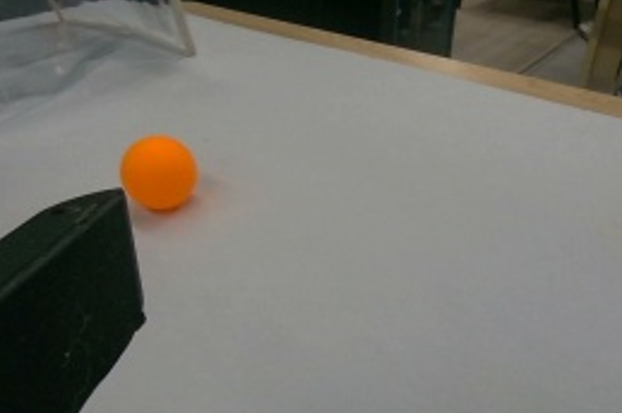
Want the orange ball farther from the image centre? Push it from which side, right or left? right
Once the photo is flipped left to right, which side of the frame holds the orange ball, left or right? right
